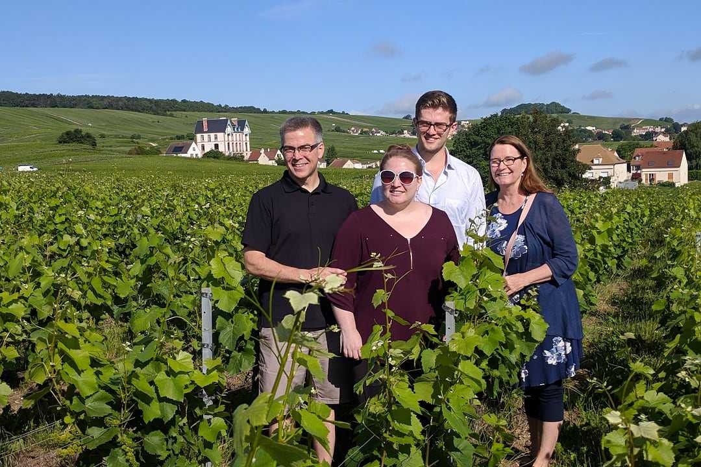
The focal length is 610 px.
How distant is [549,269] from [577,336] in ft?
1.40

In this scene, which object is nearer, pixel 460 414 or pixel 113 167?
pixel 460 414

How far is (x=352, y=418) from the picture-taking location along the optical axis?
3941mm

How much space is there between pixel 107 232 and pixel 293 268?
20.2 ft

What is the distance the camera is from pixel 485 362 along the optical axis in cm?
315

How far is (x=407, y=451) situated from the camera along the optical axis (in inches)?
105

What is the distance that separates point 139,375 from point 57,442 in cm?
103

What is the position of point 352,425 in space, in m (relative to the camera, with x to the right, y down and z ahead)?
(0.01, 1.21, 3.86)

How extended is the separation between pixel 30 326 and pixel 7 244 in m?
3.15

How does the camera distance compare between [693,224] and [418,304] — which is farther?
[693,224]

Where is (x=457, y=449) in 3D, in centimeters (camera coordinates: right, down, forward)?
(50, 100, 285)

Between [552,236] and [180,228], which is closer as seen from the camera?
[552,236]

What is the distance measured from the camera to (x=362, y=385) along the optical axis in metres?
2.62

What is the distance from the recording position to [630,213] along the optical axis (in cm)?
1075

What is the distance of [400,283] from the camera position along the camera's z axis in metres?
2.92

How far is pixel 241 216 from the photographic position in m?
9.14

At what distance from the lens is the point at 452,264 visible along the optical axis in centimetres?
279

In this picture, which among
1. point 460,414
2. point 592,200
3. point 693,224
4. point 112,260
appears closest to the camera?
point 460,414

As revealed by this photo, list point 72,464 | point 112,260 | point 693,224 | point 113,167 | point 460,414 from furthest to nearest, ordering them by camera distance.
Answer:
point 113,167 → point 693,224 → point 112,260 → point 72,464 → point 460,414

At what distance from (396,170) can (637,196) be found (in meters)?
13.9

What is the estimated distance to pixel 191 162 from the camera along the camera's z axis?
55.9 meters

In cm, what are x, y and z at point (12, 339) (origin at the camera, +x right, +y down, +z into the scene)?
(-199, 62, 360)

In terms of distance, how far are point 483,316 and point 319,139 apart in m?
1.20
